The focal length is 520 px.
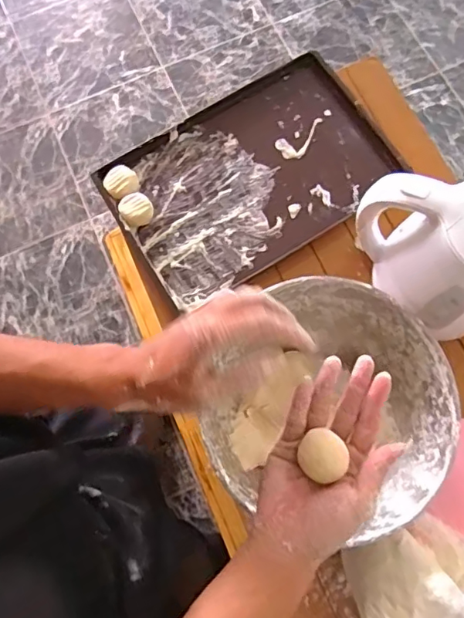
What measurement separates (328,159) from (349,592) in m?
0.52

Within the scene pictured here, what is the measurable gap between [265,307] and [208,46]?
4.738ft

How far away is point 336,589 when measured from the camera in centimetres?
60.3

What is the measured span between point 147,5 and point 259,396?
1518 mm

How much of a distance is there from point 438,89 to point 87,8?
115.5 centimetres

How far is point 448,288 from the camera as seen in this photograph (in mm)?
505

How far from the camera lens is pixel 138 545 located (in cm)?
50.6

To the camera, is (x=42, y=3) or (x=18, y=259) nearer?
(x=18, y=259)

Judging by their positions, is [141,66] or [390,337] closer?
[390,337]

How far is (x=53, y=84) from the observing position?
156.3 centimetres

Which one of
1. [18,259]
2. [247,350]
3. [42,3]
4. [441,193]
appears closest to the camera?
[247,350]

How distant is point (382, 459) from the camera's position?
16.48 inches

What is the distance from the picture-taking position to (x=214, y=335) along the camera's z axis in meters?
0.39

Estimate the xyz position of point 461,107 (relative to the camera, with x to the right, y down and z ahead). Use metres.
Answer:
(0.682, -0.600, 1.504)

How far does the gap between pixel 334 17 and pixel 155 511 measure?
1.58 metres

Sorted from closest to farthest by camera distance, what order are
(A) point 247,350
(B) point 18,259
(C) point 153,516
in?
(A) point 247,350 → (C) point 153,516 → (B) point 18,259

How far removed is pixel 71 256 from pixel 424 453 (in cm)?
114.2

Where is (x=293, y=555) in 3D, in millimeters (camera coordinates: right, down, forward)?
(45, 180, 407)

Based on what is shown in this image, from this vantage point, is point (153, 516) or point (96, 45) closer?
point (153, 516)

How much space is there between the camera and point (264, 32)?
1591mm

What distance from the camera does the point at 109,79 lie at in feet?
5.15

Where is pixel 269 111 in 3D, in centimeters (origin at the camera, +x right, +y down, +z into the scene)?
(5.3, -28.0, 71.3)

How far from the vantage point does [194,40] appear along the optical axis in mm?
1585
